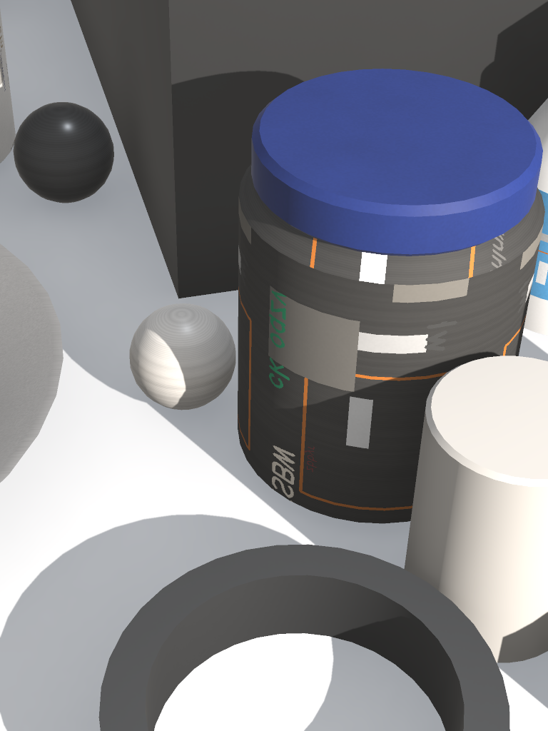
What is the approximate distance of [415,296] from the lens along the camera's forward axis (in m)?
0.32

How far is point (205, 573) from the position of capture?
327 mm

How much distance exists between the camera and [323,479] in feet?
1.18

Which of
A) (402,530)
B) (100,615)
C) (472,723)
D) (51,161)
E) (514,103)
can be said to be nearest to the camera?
(472,723)

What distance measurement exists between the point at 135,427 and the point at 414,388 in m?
0.11

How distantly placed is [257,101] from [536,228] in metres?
0.13

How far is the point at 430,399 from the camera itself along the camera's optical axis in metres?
0.32

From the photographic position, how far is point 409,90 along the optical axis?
13.79 inches

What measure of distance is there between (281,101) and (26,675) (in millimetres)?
169

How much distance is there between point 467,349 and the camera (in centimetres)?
33.2

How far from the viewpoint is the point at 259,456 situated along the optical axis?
376mm

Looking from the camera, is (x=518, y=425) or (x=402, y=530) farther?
(x=402, y=530)

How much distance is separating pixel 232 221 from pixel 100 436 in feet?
0.31

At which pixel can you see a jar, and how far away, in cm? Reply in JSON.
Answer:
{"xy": [375, 275], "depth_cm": 31.3}

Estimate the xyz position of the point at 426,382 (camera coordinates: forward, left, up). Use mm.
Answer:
(334, -41, -5)

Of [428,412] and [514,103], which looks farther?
[514,103]

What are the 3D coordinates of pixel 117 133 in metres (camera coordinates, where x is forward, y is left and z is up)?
(0.555, 0.070, 0.103)

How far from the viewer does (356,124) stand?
0.33 meters
